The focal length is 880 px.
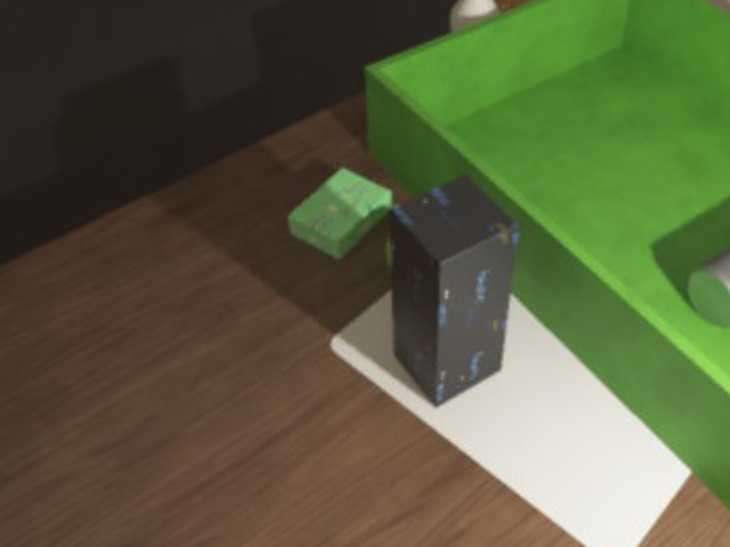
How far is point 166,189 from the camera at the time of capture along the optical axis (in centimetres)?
98.3

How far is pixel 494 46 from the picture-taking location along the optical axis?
39.14 inches

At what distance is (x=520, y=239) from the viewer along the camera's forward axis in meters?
0.802

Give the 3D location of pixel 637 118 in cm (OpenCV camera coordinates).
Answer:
(32.7, -18.7, 103.1)

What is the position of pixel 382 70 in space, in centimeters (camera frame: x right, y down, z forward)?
(1.9, -21.4, 92.2)

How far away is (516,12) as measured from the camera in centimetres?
98.0

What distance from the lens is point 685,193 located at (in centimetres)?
94.3

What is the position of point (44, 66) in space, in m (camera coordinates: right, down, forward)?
(-0.363, -0.237, 1.034)

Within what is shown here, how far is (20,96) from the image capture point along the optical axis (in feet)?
3.408

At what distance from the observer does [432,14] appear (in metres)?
1.375

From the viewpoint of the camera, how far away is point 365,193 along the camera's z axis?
0.927 meters

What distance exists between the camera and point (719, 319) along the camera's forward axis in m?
0.806
